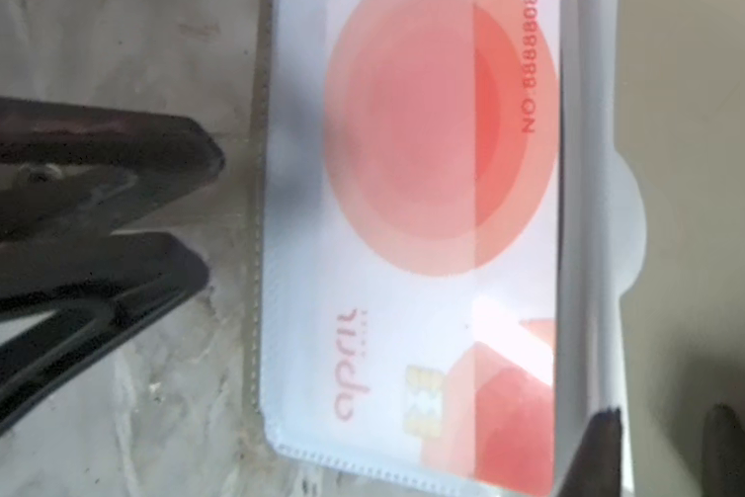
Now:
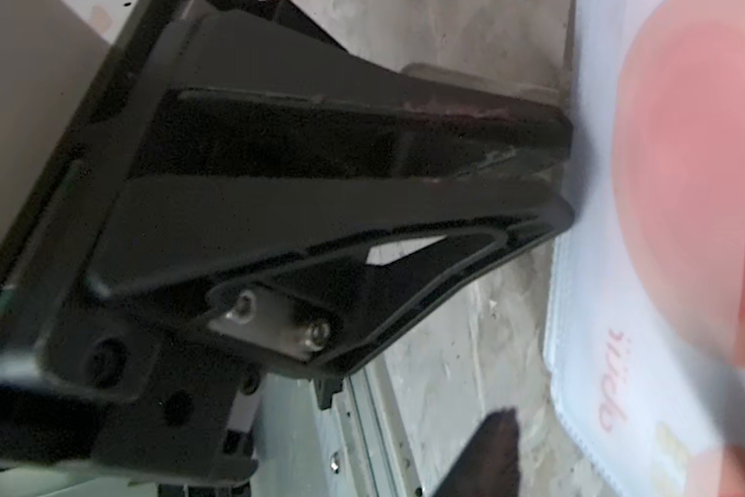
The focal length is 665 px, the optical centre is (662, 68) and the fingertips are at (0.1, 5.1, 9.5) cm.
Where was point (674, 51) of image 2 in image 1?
[386, 31]
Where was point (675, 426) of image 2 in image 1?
[425, 360]
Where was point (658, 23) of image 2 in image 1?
[366, 12]
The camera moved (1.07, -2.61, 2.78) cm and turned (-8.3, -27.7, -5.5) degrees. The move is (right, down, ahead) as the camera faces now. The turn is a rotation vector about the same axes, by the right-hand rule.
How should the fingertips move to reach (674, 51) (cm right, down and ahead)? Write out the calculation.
Match in image 1: (386, 31)
Lens distortion: small
Without the rotation = (386, 31) rotated by (8.3, 27.7, 5.5) degrees = (729, -73)
Parallax in y = -73 - 51 = -124 px
Pixels from centre = -73 - 68 = -141 px
Depth = (focal length * move down - pixels from centre * move ahead) / parallax = (665 * (-2.61) - (-141) * 2.78) / (-124) = (-1735.65 - (-391.98)) / (-124) = -1343.67 / (-124) = 10.8 cm
Right of the camera = (x - centre x) * depth / focal length = (674 - 662) * 10.8 / 665 = 0.2 cm
Down from the camera = (y - centre y) * depth / focal length = (51 - 68) * 10.8 / 665 = -0.3 cm
Offset = (right, down, depth) - fingertips = (0.2, -0.3, 10.8) - (0.1, 5.1, 9.5) = (0.1, -5.4, 1.3) cm
Is that point where the fingertips would close? no
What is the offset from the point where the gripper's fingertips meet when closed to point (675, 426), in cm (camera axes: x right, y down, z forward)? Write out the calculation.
Match in image 1: (425, 360)
Lens distortion: small
Without the rotation = (425, 360) rotated by (8.3, 27.7, 5.5) degrees = (740, 231)
Parallax in y = 231 - 426 = -195 px
Pixels from centre = 231 - 68 = 163 px
Depth = (focal length * move down - pixels from centre * move ahead) / parallax = (665 * (-2.61) - 163 * 2.78) / (-195) = (-1735.65 - 453.14) / (-195) = -2188.79 / (-195) = 11.2 cm
Right of the camera ~ 0.2 cm
Down from the camera ~ 5.6 cm
Offset = (right, down, depth) - fingertips = (0.2, 5.6, 11.2) - (0.1, 5.1, 9.5) = (0.1, 0.5, 1.7) cm
Is that point where the fingertips would close? maybe
